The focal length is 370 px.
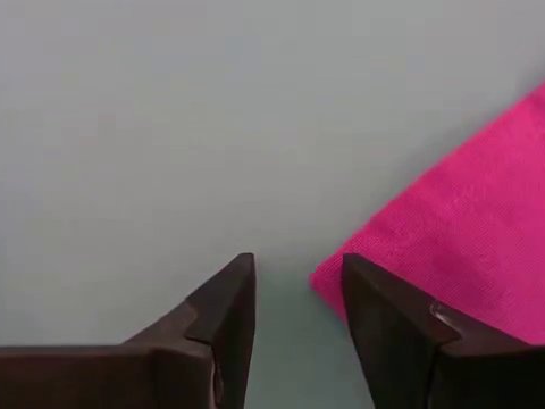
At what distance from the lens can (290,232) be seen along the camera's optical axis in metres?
0.115

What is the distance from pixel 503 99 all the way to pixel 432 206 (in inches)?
1.77

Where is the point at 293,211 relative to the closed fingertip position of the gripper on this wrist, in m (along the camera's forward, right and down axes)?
(0.007, -0.001, -0.018)

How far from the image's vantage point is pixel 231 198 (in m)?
0.118

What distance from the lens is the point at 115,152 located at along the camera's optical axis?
0.402ft

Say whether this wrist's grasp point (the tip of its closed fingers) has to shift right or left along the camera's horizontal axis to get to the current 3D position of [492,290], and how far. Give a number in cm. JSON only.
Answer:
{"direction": "right", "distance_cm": 6.0}

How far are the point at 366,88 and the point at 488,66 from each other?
0.140ft

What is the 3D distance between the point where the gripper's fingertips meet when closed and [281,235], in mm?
13

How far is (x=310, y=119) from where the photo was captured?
12.3 centimetres

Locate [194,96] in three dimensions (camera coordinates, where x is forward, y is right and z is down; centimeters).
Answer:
(12.6, -2.7, -3.7)

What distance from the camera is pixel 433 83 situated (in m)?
0.125

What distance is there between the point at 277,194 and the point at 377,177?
0.032 meters

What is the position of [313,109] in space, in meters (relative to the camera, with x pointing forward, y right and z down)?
(0.124, 0.014, -0.032)

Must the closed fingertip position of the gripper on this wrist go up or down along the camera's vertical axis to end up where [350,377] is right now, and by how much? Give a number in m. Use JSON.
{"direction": "down", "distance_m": 0.030}

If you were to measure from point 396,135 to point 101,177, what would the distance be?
0.323 feet

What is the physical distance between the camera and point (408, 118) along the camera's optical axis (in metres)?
0.122

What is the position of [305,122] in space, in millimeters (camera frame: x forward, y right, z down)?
(123, 11, -27)

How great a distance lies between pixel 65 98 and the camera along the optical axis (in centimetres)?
12.7

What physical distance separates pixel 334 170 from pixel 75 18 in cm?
11.1

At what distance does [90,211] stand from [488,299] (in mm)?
129

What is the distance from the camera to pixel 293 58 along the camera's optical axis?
12.8 cm

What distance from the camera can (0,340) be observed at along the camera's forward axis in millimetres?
110
